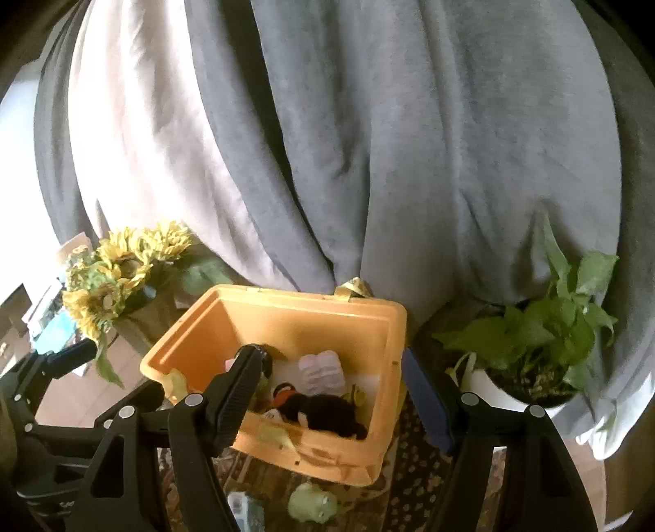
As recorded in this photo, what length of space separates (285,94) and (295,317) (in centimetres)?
28.2

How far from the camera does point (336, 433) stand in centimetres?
22.5

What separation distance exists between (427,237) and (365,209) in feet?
0.300

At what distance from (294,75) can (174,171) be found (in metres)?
0.239

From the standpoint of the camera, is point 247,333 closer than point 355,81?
No

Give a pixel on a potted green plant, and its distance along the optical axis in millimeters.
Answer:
(540, 340), 133 millimeters

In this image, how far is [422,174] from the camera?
0.209 metres

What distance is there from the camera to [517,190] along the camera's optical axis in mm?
194

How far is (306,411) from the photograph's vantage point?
9.78 inches

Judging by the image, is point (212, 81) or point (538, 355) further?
point (212, 81)

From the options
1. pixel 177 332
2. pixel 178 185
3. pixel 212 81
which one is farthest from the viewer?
pixel 178 185

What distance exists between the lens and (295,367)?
0.389 metres

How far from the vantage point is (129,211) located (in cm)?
37.7

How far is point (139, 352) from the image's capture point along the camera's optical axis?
0.348 meters

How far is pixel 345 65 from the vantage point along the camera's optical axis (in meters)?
0.213

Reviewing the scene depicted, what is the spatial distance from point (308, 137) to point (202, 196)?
216 millimetres

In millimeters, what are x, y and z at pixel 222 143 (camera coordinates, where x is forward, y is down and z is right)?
(271, -180, -140)

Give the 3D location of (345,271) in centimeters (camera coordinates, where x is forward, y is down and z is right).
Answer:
(35.6, -1.4, 2.1)
